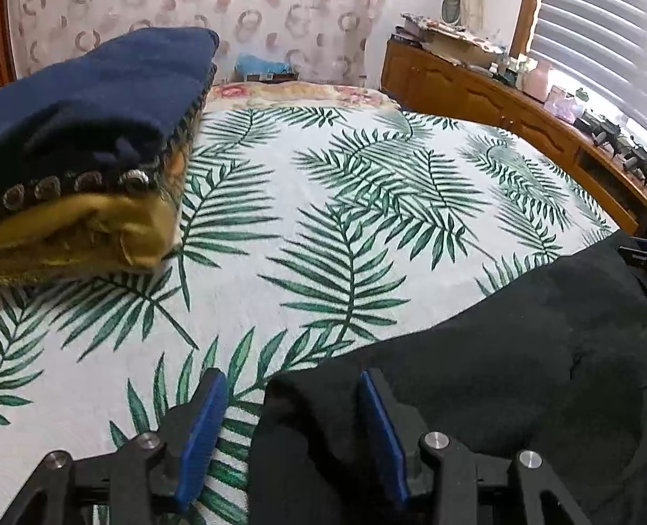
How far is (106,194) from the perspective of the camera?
126mm

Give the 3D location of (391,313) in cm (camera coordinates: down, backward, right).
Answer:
(2.6, -17.0, 3.6)

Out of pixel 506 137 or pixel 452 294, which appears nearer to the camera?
pixel 452 294

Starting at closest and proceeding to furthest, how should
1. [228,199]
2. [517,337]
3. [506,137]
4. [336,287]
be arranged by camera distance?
[517,337] < [336,287] < [228,199] < [506,137]

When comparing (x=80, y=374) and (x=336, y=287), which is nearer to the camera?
(x=80, y=374)

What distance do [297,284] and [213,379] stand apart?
0.08 m

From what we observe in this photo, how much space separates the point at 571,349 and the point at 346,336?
4.65 inches

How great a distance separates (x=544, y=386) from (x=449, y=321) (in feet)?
0.19

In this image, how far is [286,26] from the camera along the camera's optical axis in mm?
1616

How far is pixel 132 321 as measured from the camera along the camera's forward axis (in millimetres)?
139

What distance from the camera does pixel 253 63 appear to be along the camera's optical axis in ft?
5.48

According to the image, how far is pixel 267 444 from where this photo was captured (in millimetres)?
106

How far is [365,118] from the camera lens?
0.37m

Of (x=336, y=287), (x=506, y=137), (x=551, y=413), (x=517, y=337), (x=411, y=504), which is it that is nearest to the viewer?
(x=411, y=504)

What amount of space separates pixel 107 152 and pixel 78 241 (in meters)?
0.05

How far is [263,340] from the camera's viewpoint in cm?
14.6

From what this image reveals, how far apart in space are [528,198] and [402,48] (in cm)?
205.2

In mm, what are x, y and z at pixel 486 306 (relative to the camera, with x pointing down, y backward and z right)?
(21, -157, 86)

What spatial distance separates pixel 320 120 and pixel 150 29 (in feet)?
0.72

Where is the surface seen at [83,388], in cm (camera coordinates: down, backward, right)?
(5.4, -10.9, -10.6)

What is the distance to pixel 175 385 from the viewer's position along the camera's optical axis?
122 mm

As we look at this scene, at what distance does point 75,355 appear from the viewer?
0.390 ft

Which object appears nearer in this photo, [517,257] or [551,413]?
[551,413]
